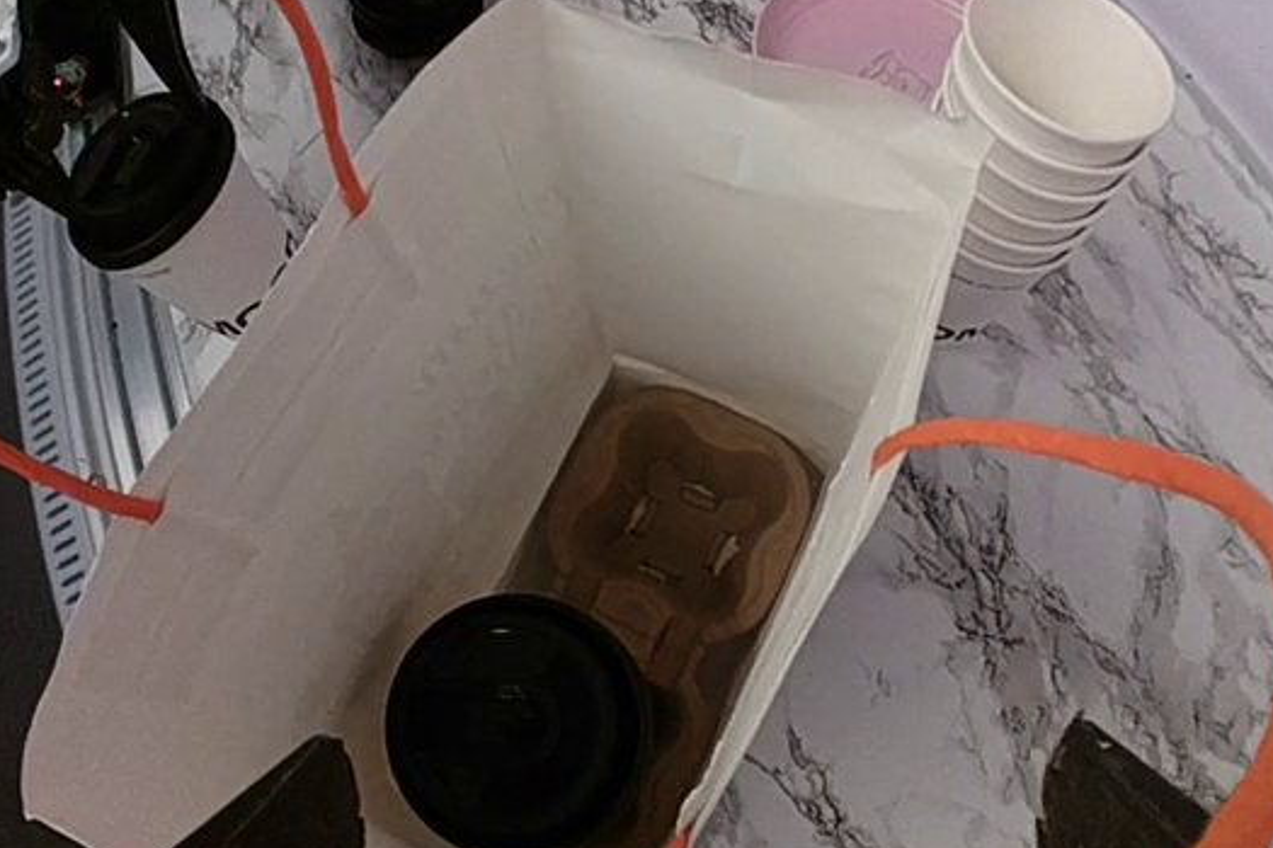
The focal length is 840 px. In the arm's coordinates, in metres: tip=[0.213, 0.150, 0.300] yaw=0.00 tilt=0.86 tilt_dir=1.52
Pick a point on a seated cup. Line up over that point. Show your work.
Seated cup: at (517, 725)
Where the gripper would land: (664, 737)
Offset right in the picture ~ -0.046 m
Offset up in the picture ~ 0.005 m
Picture right, in the arm's axes = (cos(yaw), sin(yaw)) = (cos(0.00), sin(0.00)) = (1.000, 0.000)
Picture up, in the arm's axes = (-sin(yaw), cos(yaw)) = (0.000, 1.000)
Move = offset right * picture right + offset up * picture up = -0.046 * (1.000, 0.000) + 0.005 * (0.000, 1.000) = (-0.046, 0.005) m
Goal = tip + move = (0.213, 0.150) + (-0.046, 0.005) = (0.167, 0.155) m
Distance to move = sqrt((-0.046)**2 + 0.005**2) = 0.046 m
Lined up before moving (within 0.02 m)? 0.046 >= 0.02, so no
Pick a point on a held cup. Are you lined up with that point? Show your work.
Held cup: at (214, 258)
Where the gripper would land: (664, 737)
Offset right in the picture ~ -0.196 m
Offset up in the picture ~ 0.184 m
Picture right, in the arm's axes = (cos(yaw), sin(yaw)) = (cos(0.00), sin(0.00)) = (1.000, 0.000)
Picture up, in the arm's axes = (-sin(yaw), cos(yaw)) = (0.000, 1.000)
Move = offset right * picture right + offset up * picture up = -0.196 * (1.000, 0.000) + 0.184 * (0.000, 1.000) = (-0.196, 0.184) m
Goal = tip + move = (0.213, 0.150) + (-0.196, 0.184) = (0.017, 0.334) m
Distance to move = sqrt((-0.196)**2 + 0.184**2) = 0.269 m
Lined up (within 0.02 m)? 0.269 >= 0.02, so no
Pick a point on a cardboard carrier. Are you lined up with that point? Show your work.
Cardboard carrier: at (680, 497)
Where the gripper would land: (664, 737)
Offset right in the picture ~ 0.008 m
Offset up in the picture ~ 0.108 m
Picture right, in the arm's axes = (cos(yaw), sin(yaw)) = (cos(0.00), sin(0.00)) = (1.000, 0.000)
Picture up, in the arm's axes = (-sin(yaw), cos(yaw)) = (0.000, 1.000)
Move = offset right * picture right + offset up * picture up = 0.008 * (1.000, 0.000) + 0.108 * (0.000, 1.000) = (0.008, 0.108) m
Goal = tip + move = (0.213, 0.150) + (0.008, 0.108) = (0.221, 0.258) m
Distance to move = sqrt(0.008**2 + 0.108**2) = 0.108 m
Lined up (within 0.02 m)? 0.108 >= 0.02, so no
